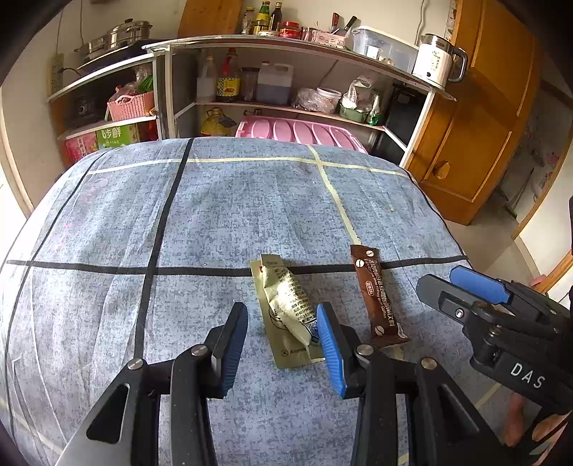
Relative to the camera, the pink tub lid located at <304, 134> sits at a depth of 82.7 cm.
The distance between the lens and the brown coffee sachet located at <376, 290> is 14.7 cm.
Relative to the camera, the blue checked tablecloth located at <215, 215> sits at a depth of 18.4 cm.
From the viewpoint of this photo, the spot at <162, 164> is 22.3 cm away.
